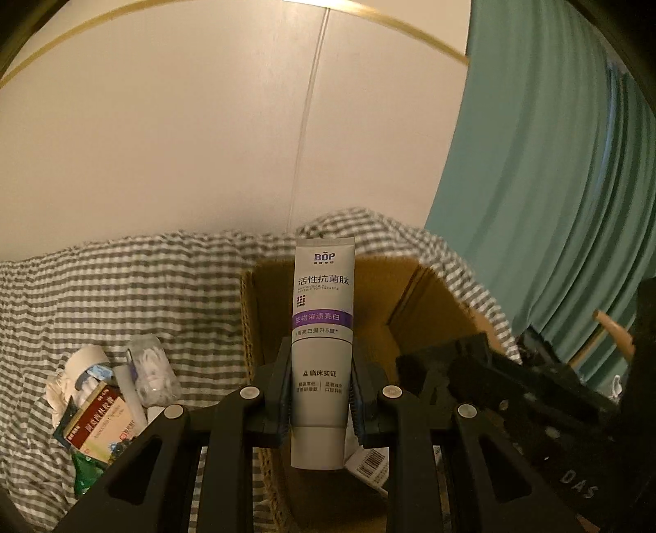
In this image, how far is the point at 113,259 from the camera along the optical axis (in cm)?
30.5

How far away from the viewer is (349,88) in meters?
0.339

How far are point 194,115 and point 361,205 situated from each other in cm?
34.8

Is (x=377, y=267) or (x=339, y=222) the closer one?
(x=377, y=267)

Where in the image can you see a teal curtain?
[554, 185]

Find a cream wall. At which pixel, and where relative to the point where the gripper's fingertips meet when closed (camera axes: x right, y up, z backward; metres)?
(185, 144), offset (-0.219, 0.250, -0.191)

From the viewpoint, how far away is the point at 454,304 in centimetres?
26.2

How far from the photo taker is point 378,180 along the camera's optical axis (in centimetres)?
44.5

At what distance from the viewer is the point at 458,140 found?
1.529 ft

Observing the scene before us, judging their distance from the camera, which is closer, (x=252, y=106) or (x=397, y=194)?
(x=252, y=106)

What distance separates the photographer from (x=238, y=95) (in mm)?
312

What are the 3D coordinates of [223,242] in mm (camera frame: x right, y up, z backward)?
(-155, 56, -379)

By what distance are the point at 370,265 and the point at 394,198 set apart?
243 mm

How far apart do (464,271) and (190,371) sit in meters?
0.464

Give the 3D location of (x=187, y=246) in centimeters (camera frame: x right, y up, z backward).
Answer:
(-21.0, 4.9, -35.4)

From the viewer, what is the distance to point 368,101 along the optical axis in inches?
13.94

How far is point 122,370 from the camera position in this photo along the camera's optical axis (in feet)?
0.743

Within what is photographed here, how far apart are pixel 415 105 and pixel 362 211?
235 millimetres

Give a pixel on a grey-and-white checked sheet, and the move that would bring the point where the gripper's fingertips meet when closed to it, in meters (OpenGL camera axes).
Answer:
(123, 287), offset (-0.307, 0.019, -0.173)

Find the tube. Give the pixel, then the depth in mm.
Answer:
(323,328), 101 mm
